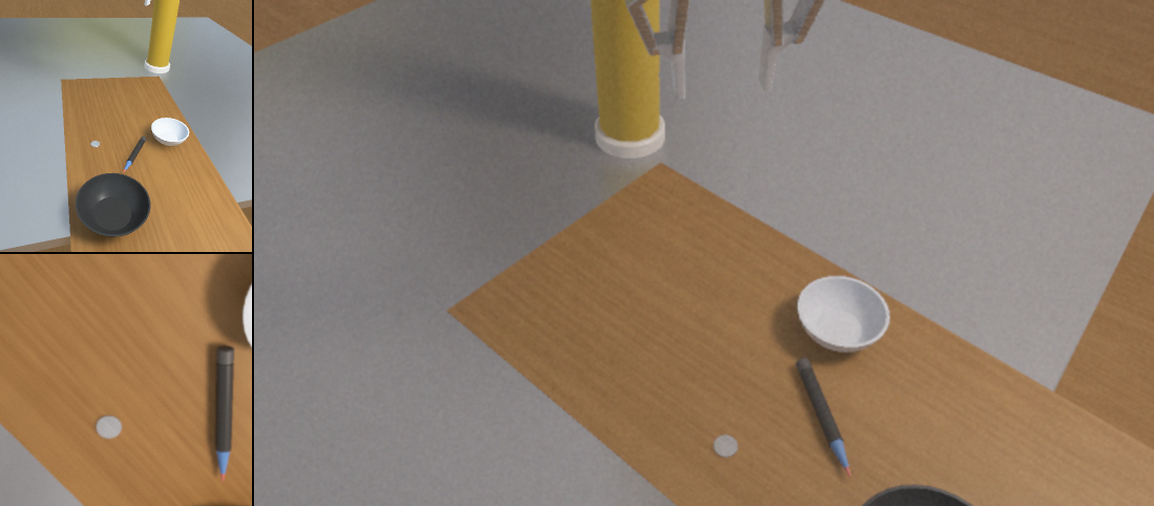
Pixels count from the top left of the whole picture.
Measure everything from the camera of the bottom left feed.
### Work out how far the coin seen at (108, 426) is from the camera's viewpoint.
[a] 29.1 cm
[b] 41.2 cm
b

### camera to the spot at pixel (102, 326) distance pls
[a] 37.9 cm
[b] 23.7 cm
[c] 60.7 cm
a

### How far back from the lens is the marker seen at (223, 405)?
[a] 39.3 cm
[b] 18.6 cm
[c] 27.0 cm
a

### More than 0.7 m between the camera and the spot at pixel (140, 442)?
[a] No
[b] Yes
a

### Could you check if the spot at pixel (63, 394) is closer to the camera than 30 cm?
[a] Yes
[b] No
b

